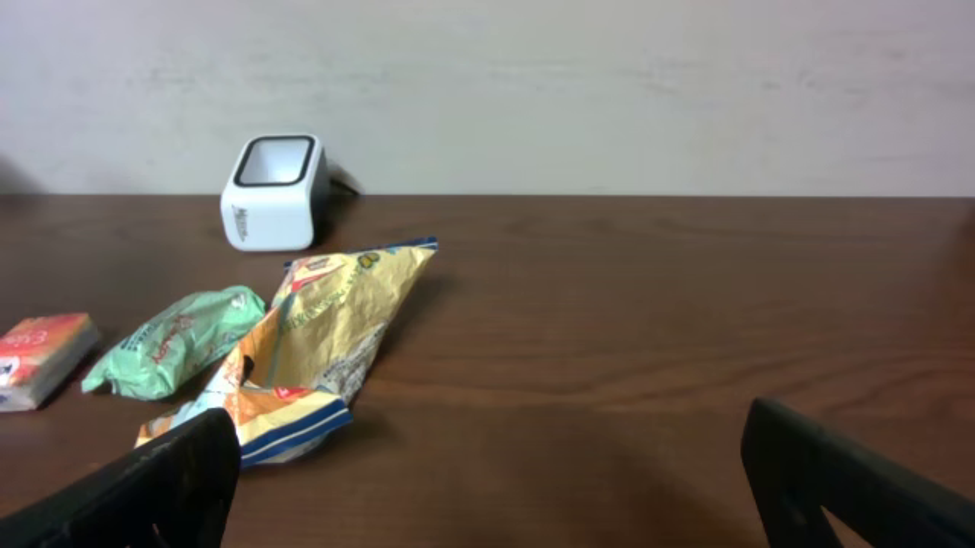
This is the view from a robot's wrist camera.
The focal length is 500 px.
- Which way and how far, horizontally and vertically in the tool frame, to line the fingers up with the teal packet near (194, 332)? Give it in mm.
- It's 202 millimeters left and 109 millimeters down.
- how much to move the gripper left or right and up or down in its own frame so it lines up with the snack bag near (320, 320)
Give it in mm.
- The gripper should go 111 millimeters left and 97 millimeters down.
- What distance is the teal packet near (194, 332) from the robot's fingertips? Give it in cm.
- Something like 31.7 centimeters.
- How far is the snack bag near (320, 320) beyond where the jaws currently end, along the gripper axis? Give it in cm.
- Approx. 21.7 centimeters.
